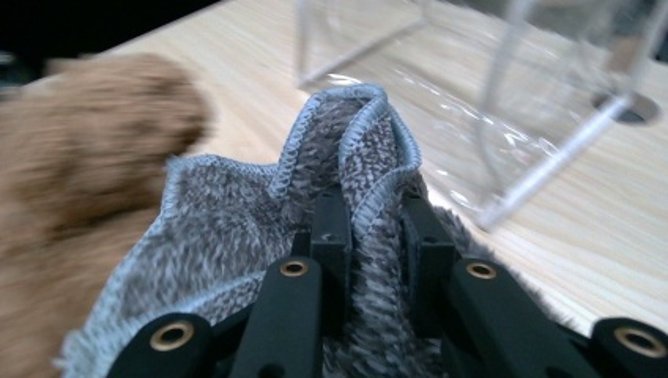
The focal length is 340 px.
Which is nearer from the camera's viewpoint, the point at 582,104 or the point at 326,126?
the point at 326,126

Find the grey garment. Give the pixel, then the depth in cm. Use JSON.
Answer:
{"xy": [237, 213], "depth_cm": 10.7}

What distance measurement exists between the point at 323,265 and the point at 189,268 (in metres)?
0.043

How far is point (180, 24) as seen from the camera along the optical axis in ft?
1.716

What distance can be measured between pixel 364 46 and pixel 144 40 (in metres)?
0.336

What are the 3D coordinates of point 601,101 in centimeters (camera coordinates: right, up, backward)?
(23.7, 7.8, -30.2)

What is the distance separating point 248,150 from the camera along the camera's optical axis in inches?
12.61

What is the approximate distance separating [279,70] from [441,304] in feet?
1.248

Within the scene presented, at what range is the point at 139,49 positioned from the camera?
485 millimetres

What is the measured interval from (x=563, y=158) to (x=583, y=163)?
0.016m

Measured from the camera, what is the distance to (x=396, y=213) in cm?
8.9

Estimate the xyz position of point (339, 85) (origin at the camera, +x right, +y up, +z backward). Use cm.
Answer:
(0.6, 11.0, -36.6)

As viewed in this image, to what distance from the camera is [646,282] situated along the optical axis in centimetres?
20.1

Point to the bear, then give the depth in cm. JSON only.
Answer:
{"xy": [87, 148], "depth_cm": 15.4}

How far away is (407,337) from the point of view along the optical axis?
2.88 inches

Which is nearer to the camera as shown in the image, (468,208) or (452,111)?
(468,208)

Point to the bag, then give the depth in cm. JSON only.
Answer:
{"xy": [487, 95], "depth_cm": 32.8}

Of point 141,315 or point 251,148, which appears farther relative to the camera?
point 251,148

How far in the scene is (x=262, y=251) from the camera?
0.096m

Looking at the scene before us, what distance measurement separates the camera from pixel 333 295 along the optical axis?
7.3cm
